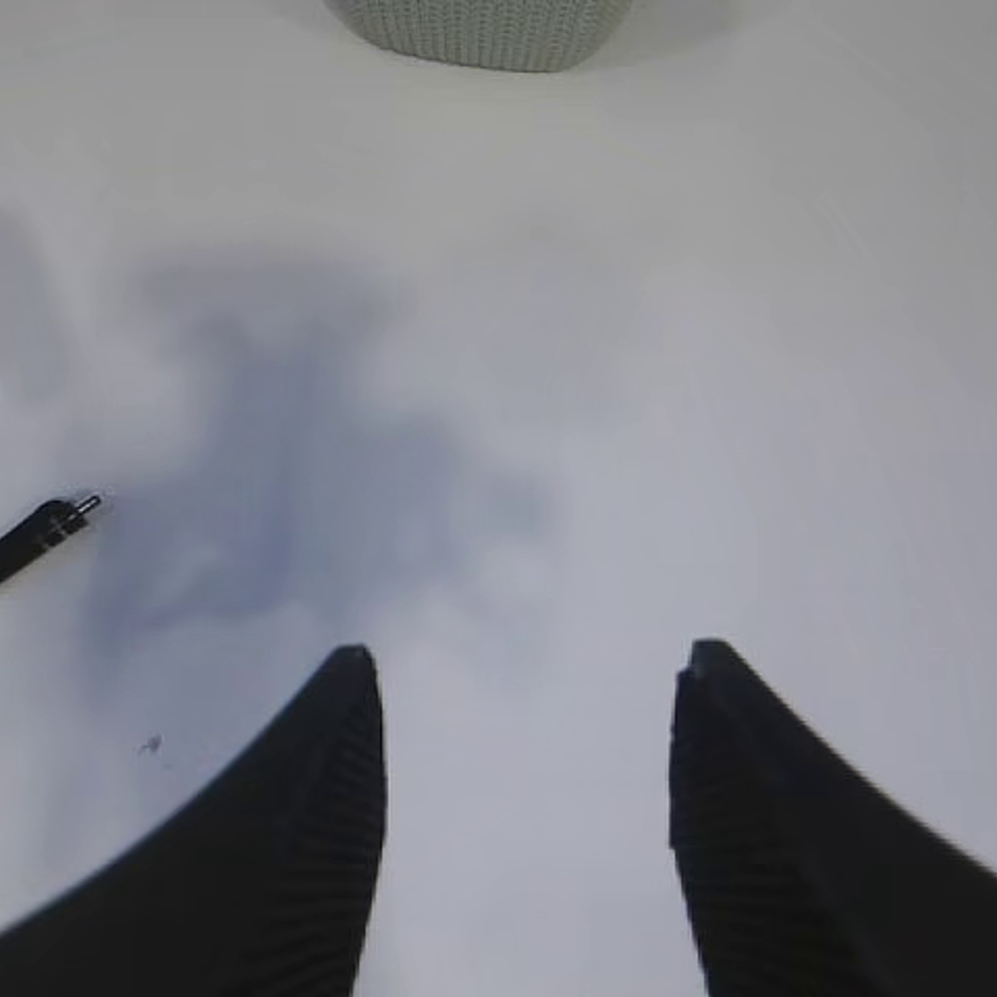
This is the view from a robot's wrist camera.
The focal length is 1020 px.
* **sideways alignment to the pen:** Left by 17.3 cm.
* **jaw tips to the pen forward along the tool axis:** 25.4 cm.
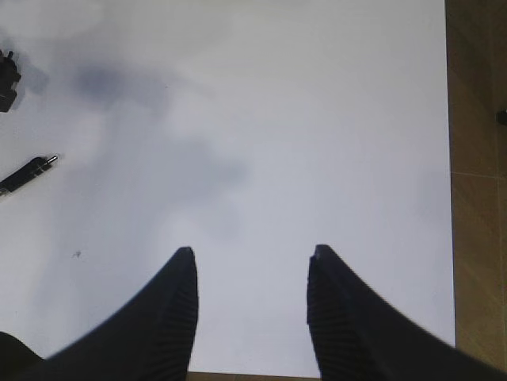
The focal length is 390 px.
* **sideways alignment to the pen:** Left by 19.7 cm.
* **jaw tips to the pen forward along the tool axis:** 25.3 cm.
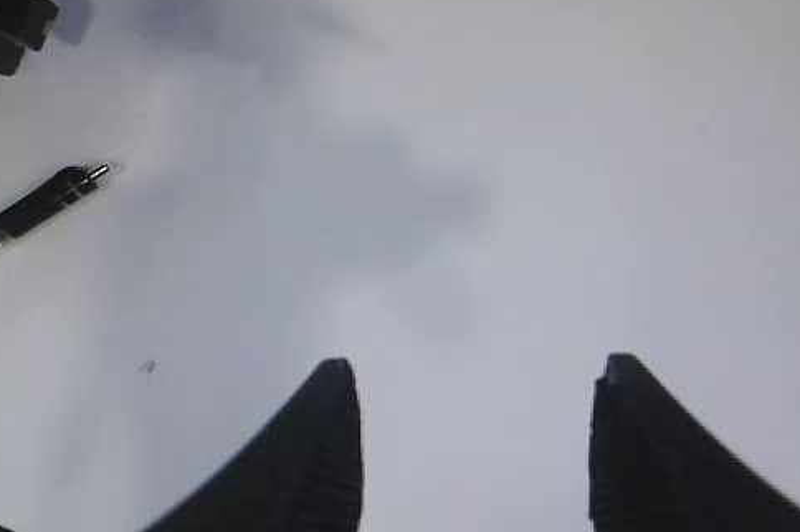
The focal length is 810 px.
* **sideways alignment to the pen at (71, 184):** Left by 18.2 cm.
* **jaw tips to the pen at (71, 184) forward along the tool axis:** 25.8 cm.
